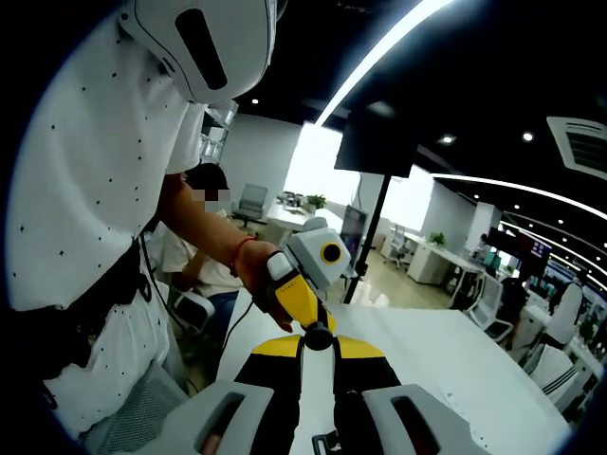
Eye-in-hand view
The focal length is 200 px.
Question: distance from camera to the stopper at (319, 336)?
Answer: about 0.11 metres

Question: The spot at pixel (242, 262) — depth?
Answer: about 0.29 metres

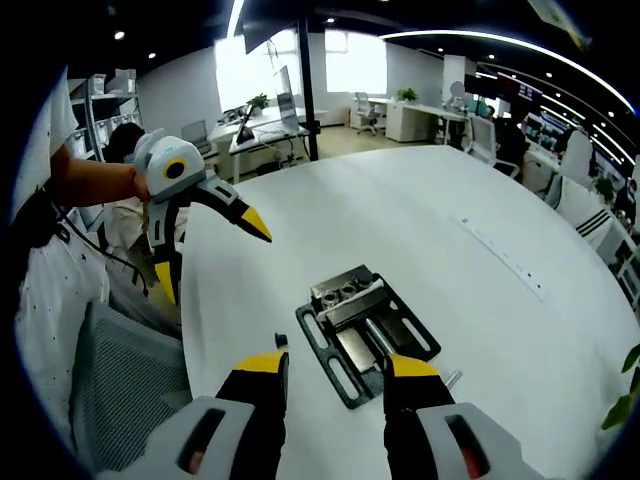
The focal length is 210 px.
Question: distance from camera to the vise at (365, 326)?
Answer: about 0.23 metres

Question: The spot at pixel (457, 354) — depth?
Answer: about 0.22 metres

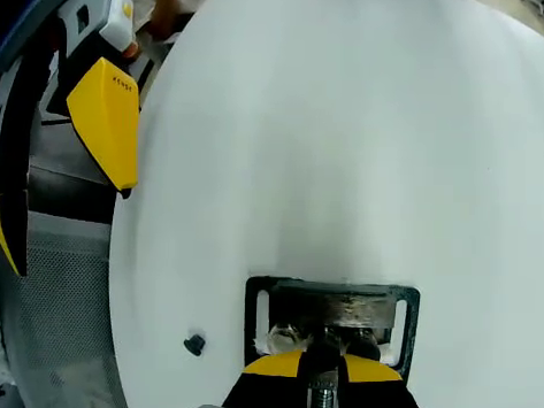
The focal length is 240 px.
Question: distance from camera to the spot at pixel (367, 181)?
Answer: about 0.19 metres

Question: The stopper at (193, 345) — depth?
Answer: about 0.18 metres

